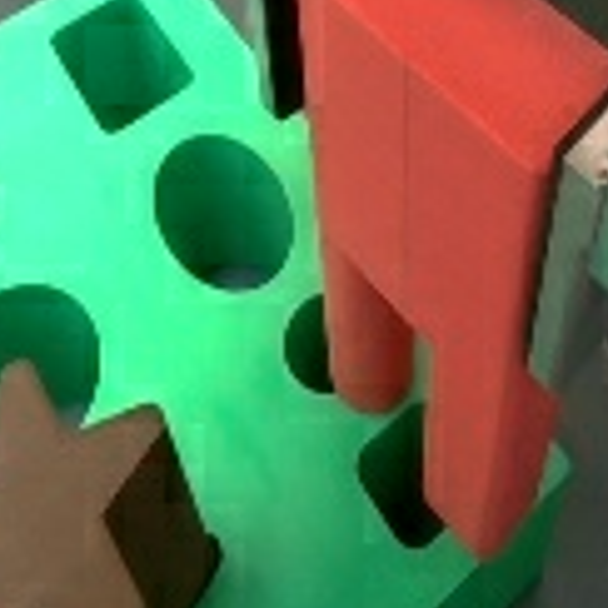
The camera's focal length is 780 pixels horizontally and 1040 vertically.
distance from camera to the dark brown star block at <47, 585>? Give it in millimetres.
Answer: Depth: 141 mm.
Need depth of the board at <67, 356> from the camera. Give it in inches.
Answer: Roughly 10.3 in.
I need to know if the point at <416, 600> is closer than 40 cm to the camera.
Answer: Yes
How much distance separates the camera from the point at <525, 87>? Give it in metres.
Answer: 0.113 m or so.
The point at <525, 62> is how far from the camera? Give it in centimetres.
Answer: Somewhere near 11.5 cm.
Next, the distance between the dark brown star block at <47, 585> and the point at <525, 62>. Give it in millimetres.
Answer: 105 mm or so.
